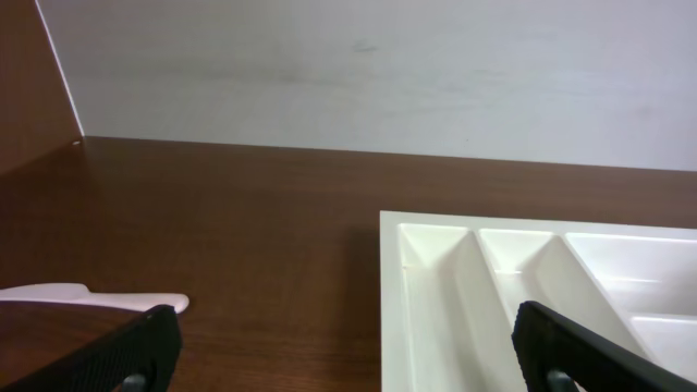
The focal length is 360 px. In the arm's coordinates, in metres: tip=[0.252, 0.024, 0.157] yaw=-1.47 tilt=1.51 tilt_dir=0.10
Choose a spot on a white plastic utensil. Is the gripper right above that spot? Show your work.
White plastic utensil: at (59, 293)
Spot straight below the gripper: below the picture
Offset right in the picture: about -0.262 m
Offset up in the picture: about 0.167 m
Picture right, in the arm's axes = (cos(yaw), sin(yaw)) = (cos(-1.47), sin(-1.47)) = (0.101, -0.995)
Picture up, in the arm's axes = (-sin(yaw), cos(yaw)) = (0.995, 0.101)
Move = offset right * picture right + offset up * picture up = -0.262 * (0.101, -0.995) + 0.167 * (0.995, 0.101) = (0.140, 0.278) m
New position = tip + move = (0.252, 0.024) + (0.140, 0.278) = (0.392, 0.302) m
Distance to move = sqrt(0.140^2 + 0.278^2) = 0.311 m
Lined up (within 0.02 m)? 0.311 >= 0.02, so no
